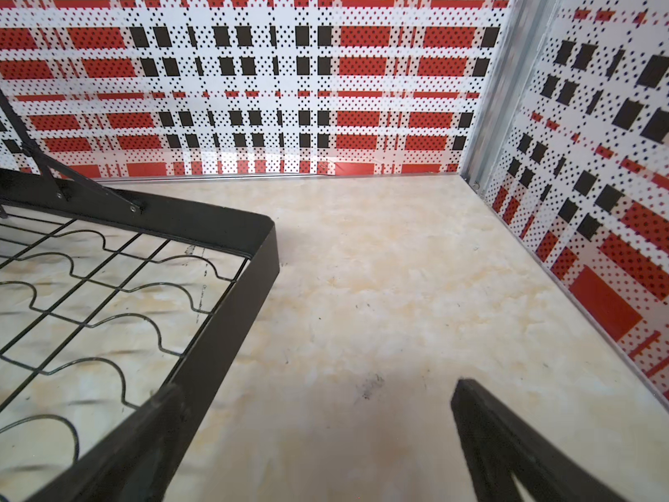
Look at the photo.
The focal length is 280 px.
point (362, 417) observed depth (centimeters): 19.8
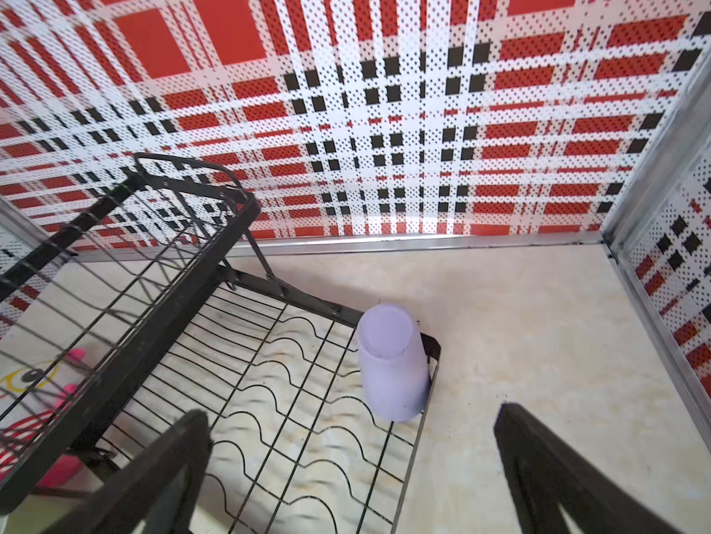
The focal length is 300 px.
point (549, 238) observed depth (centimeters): 54.5
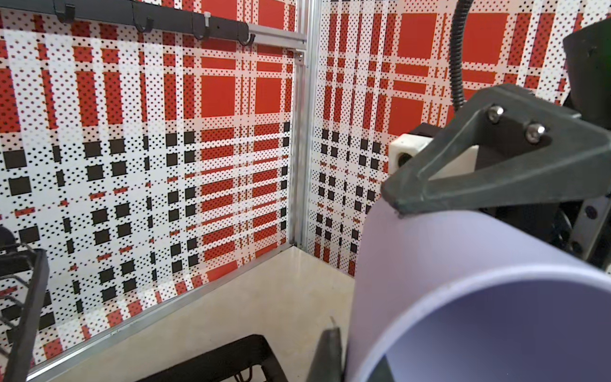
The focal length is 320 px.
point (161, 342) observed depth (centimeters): 54.3
